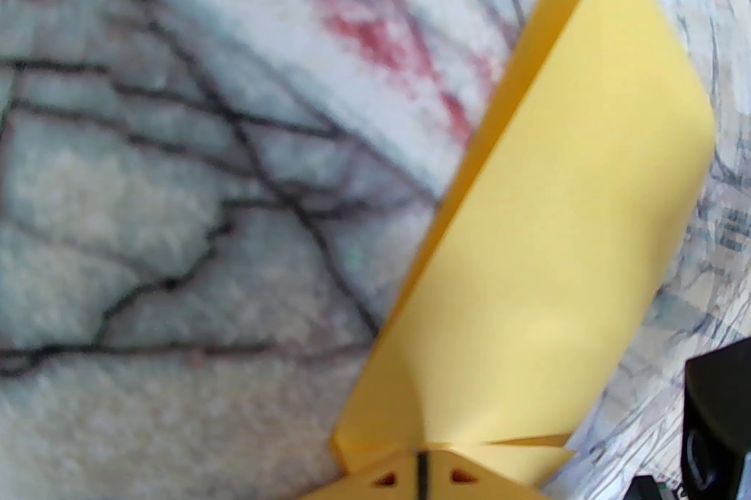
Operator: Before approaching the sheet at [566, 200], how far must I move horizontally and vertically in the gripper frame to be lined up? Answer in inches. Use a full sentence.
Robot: To line the gripper up with the sheet at [566, 200] in its own frame, it should move 1.4 in to the right and 1.7 in up.
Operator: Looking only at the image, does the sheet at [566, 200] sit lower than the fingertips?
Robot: No.
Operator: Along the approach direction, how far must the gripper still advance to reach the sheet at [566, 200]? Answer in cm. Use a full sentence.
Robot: Measured along the approach axis, the fingertips are short of the sheet at [566, 200] by 2.6 cm.
